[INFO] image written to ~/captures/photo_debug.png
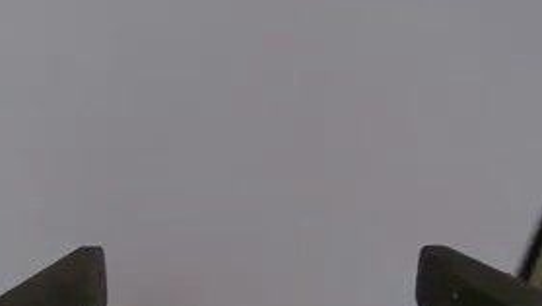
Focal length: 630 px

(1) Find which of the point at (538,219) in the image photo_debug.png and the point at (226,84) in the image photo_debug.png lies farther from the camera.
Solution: The farther one is the point at (538,219) in the image photo_debug.png.
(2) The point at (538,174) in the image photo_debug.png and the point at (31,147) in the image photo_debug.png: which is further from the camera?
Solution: Looks like the point at (538,174) in the image photo_debug.png.
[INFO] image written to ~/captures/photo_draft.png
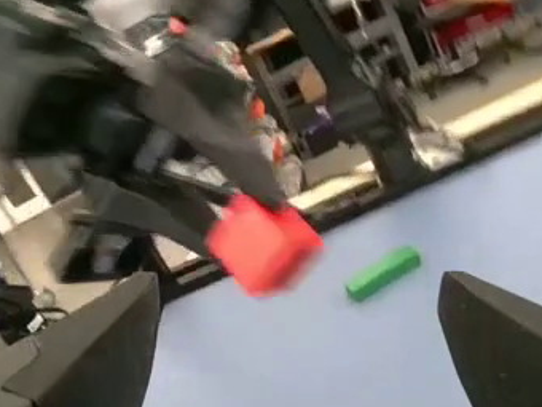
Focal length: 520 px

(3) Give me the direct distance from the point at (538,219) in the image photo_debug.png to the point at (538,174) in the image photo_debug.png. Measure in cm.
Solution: Just about 1.7 cm.
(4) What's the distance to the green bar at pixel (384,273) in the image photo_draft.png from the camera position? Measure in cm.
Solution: 48.1 cm or so.
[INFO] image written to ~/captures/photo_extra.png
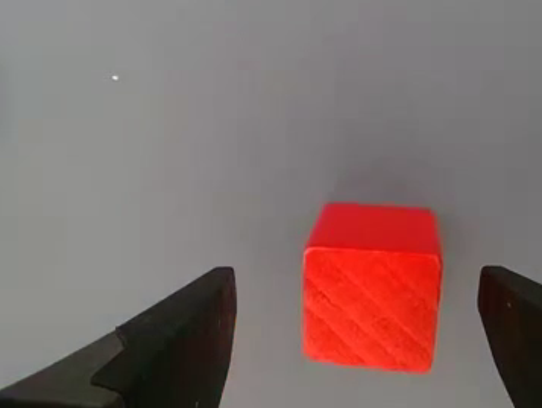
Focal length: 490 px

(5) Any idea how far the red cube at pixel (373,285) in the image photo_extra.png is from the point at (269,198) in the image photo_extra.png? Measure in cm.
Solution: It comes to 4.2 cm.
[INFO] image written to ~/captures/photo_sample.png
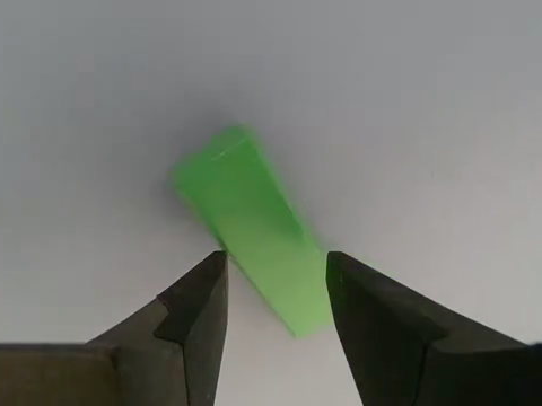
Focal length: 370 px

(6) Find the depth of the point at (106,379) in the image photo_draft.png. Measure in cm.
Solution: 7.5 cm, roughly.
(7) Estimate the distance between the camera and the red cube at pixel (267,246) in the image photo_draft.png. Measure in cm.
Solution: Roughly 21.1 cm from the viewpoint.
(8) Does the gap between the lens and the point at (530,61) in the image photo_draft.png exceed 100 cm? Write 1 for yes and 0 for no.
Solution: 1
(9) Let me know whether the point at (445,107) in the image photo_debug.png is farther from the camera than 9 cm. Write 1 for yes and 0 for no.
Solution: 1
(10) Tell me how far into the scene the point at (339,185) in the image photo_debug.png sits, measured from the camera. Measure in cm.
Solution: 21.9 cm.
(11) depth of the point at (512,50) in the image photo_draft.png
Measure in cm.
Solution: The depth is 365.9 cm.
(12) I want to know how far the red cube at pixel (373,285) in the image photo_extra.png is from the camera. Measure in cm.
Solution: Depth: 11.2 cm.
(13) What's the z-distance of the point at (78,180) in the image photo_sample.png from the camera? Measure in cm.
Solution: Approximately 8.9 cm.
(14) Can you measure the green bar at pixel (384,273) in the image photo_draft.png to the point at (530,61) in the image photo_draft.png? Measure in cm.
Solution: Around 341.4 cm, point to point.
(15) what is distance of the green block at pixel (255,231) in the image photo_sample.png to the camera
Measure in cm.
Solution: It's roughly 10.7 cm from the lens.
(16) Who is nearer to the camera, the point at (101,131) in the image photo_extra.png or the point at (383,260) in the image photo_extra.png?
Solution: The point at (383,260) in the image photo_extra.png sits closer.
